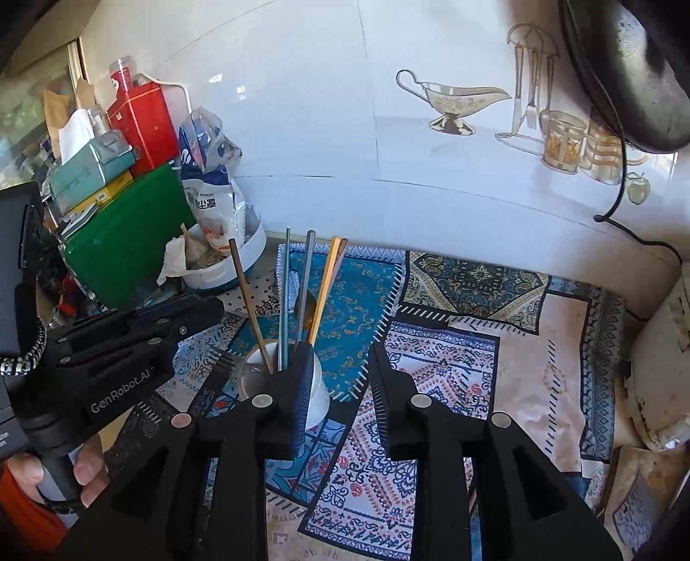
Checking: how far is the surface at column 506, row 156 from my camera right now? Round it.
Roughly 24 cm.

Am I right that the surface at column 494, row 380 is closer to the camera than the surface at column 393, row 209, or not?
yes

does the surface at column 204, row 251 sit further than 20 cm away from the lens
yes

